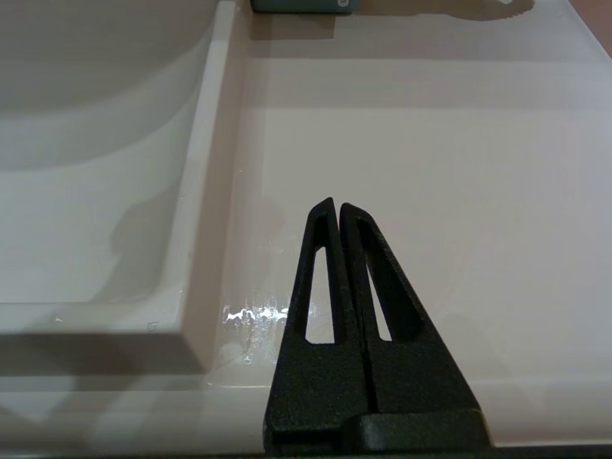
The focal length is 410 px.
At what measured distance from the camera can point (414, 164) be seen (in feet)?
1.053

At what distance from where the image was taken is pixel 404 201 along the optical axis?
0.301 metres

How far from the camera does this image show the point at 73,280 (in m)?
0.309

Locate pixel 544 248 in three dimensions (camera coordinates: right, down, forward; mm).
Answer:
(163, 13, 277)

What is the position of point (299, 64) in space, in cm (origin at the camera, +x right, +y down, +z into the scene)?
(-0.6, -15.9, 39.5)

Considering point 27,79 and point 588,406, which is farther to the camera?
point 27,79

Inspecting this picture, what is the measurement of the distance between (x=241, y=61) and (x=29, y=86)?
9.00 inches

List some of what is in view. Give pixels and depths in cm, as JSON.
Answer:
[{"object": "counter", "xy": [475, 192], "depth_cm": 30.5}]

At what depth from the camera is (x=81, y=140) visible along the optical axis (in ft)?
1.352

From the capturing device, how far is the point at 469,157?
12.79 inches

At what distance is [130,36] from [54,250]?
0.694 feet

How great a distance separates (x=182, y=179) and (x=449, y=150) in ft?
0.683

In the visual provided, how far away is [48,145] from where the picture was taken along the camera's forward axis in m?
0.415

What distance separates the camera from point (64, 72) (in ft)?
1.349

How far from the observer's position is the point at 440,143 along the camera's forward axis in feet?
1.097

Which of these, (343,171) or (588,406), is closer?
(588,406)

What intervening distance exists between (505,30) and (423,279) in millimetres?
322

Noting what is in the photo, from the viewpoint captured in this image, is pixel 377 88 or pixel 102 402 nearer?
pixel 102 402
